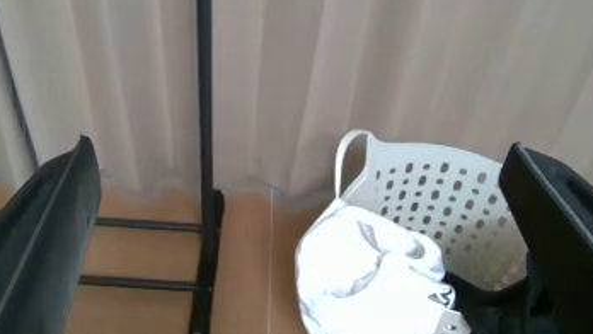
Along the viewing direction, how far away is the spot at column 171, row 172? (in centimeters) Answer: 134.2
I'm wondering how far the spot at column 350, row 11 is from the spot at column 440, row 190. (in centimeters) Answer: 37.9
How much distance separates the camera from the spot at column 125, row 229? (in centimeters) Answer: 122.9
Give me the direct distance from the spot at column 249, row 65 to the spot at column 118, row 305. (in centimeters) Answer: 55.3
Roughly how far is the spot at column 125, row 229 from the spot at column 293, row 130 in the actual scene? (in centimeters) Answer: 44.0
